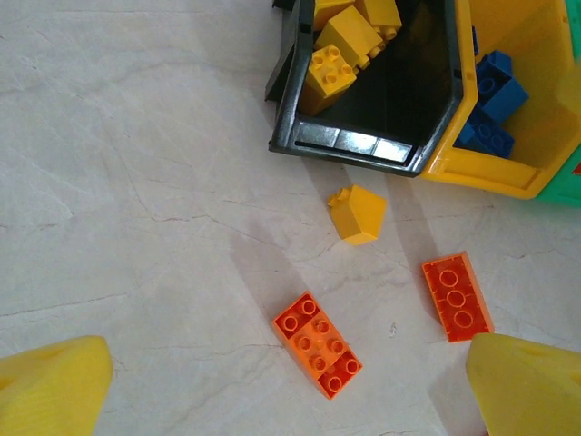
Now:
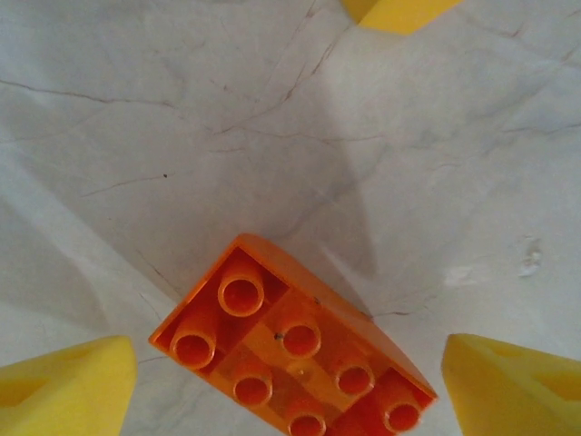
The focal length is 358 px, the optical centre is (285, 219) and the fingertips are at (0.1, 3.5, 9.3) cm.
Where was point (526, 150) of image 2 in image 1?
[389, 289]
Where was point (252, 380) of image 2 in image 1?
[305, 341]
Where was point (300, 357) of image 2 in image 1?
[323, 332]
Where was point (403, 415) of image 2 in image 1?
[352, 365]
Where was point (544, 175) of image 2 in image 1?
[395, 299]
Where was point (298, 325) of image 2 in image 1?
[323, 321]
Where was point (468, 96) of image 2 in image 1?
[372, 267]
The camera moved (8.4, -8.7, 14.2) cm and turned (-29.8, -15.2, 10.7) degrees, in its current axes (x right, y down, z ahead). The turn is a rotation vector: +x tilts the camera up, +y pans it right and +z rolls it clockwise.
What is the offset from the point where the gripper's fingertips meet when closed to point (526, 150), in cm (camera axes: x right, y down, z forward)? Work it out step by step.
Match in image 1: (389, 289)
Lens distortion: small
With the camera's turn undone = (389, 289) rotated by (29.8, 15.2, -10.7) degrees = (509, 58)
Disparity in y = 58 - 150 = -92 px
Pixels from centre = 58 - 219 = -161 px
Depth = (focal length * move down - pixels from centre * move ahead) / disparity = (358 * (-8.7) - (-161) * 14.2) / (-92) = (-3114.6 - (-2286.2)) / (-92) = -828.4 / (-92) = 9.0 cm
Right of the camera = (x - centre x) * depth / focal length = (526 - 285) * 9.0 / 358 = 6.1 cm
Down from the camera = (y - centre y) * depth / focal length = (150 - 219) * 9.0 / 358 = -1.7 cm
Offset = (right, down, depth) - fingertips = (6.1, -1.7, 9.0) - (0.1, 3.5, 9.3) = (6.0, -5.2, -0.3) cm
If I closed now, would that point be between the fingertips? no
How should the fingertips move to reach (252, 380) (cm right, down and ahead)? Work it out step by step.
Match in image 1: (305, 341)
Lens distortion: small
With the camera's turn undone = (305, 341) rotated by (29.8, 15.2, -10.7) degrees = (409, 135)
Disparity in y = 135 - 380 = -245 px
Pixels from centre = 135 - 219 = -84 px
Depth = (focal length * move down - pixels from centre * move ahead) / disparity = (358 * (-8.7) - (-84) * 14.2) / (-245) = (-3114.6 - (-1192.8)) / (-245) = -1921.8 / (-245) = 7.8 cm
Right of the camera = (x - centre x) * depth / focal length = (252 - 285) * 7.8 / 358 = -0.7 cm
Down from the camera = (y - centre y) * depth / focal length = (380 - 219) * 7.8 / 358 = 3.5 cm
Offset = (right, down, depth) - fingertips = (-0.7, 3.5, 7.8) - (0.1, 3.5, 9.3) = (-0.8, 0.0, -1.5) cm
If I closed now, would that point be between the fingertips? yes
